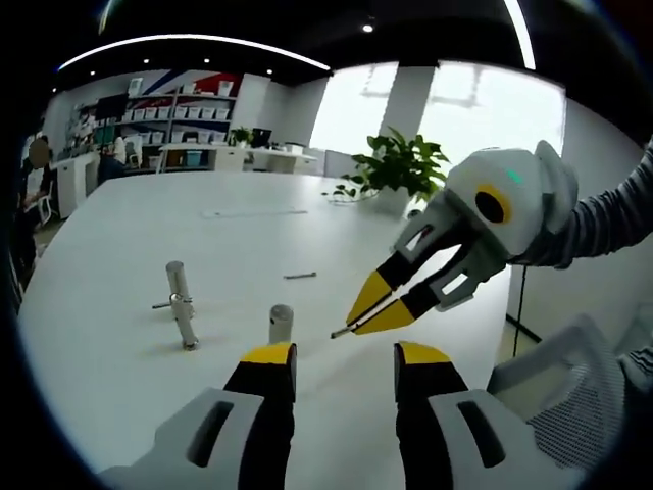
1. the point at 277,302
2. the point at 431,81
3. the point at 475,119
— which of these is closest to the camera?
the point at 277,302

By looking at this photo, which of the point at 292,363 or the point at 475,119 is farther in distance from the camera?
the point at 475,119

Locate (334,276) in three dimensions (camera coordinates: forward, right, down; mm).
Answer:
(353, -10, 43)

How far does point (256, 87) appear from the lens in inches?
156.89

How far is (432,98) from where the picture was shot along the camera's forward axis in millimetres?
2194

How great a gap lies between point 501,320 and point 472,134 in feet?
8.373

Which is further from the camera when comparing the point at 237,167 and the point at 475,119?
the point at 237,167

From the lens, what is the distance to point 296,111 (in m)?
4.572

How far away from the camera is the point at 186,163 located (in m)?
3.357

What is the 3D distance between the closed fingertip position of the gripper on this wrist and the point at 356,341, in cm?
13.2

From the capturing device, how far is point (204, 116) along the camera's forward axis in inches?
132.50

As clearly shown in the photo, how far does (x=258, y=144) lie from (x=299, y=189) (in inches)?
121.03

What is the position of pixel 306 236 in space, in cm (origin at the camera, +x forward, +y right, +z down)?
(46.4, -7.2, -3.0)

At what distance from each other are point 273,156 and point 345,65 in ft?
8.246

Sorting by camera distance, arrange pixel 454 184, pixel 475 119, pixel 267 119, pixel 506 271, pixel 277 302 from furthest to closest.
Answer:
1. pixel 267 119
2. pixel 475 119
3. pixel 506 271
4. pixel 277 302
5. pixel 454 184

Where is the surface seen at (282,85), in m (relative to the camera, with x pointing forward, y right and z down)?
(4.385, -1.548, -4.395)

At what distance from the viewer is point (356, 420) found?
147mm

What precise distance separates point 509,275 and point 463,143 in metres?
2.170

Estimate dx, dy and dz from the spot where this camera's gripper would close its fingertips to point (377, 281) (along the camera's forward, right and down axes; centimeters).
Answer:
(4.5, 2.4, -3.5)

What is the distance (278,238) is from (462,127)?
8.950ft

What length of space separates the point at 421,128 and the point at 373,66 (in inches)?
73.15

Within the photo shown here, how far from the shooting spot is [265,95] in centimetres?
425.9

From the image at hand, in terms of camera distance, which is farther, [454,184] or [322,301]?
[322,301]

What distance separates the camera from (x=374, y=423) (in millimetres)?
146

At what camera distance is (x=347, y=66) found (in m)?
3.289

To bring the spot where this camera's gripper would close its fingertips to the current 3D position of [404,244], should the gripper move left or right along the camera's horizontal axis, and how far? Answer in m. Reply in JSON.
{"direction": "right", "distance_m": 0.046}

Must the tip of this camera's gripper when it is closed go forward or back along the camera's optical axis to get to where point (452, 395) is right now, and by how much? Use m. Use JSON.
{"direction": "back", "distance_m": 0.060}
